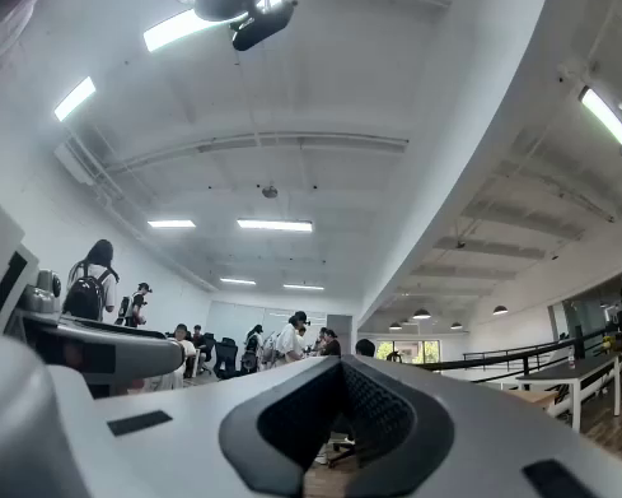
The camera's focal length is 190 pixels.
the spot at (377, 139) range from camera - 6.9 ft
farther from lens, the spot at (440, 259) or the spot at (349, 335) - The spot at (349, 335)
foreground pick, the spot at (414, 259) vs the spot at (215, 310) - The spot at (414, 259)
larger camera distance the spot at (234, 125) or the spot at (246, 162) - The spot at (246, 162)
